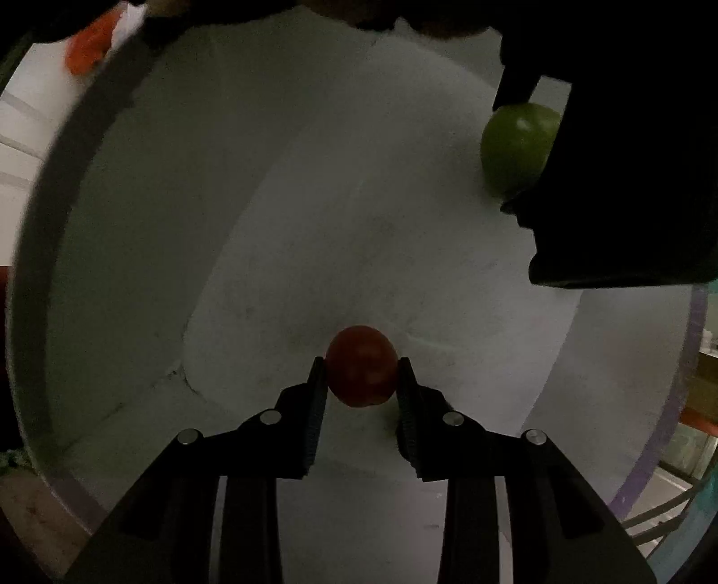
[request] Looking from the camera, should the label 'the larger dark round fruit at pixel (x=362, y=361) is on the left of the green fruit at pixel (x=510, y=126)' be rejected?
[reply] No
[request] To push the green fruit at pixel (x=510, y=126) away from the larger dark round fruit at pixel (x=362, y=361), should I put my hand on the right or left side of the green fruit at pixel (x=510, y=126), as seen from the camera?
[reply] Left
